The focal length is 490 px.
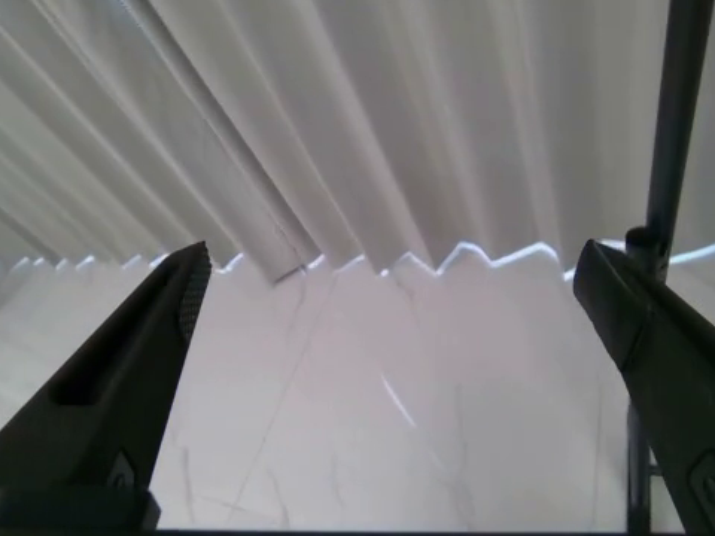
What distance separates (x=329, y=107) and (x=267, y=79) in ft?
0.49

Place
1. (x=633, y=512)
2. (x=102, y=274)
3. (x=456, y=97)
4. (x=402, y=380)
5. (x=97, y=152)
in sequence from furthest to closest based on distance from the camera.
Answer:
(x=102, y=274) > (x=97, y=152) > (x=402, y=380) > (x=456, y=97) > (x=633, y=512)

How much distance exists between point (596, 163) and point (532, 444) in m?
0.63

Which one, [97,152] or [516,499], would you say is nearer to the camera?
[516,499]

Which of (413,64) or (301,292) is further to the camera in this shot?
(301,292)

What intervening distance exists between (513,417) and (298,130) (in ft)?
2.70

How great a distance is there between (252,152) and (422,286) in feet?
1.96

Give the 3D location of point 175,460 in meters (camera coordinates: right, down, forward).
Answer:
(-0.502, 0.533, 1.321)

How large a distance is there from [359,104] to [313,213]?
40.9cm

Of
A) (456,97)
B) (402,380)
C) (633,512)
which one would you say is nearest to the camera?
(633,512)

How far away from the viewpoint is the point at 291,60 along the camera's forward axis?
1.02m

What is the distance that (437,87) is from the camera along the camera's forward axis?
1.00m

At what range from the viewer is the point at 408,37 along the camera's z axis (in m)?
0.94

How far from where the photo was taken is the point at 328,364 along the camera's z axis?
4.373ft

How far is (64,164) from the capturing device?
1631 mm

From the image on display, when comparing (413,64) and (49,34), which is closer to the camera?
(413,64)

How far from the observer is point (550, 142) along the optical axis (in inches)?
40.49

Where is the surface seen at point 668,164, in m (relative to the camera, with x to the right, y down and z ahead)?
(0.225, -0.075, 0.347)

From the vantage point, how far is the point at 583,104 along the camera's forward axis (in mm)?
965

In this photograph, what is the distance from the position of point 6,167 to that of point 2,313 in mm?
797

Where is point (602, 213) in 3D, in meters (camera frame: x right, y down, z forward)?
(0.592, -0.131, 1.163)

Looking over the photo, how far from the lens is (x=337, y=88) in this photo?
1053mm

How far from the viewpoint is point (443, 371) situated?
3.919 ft
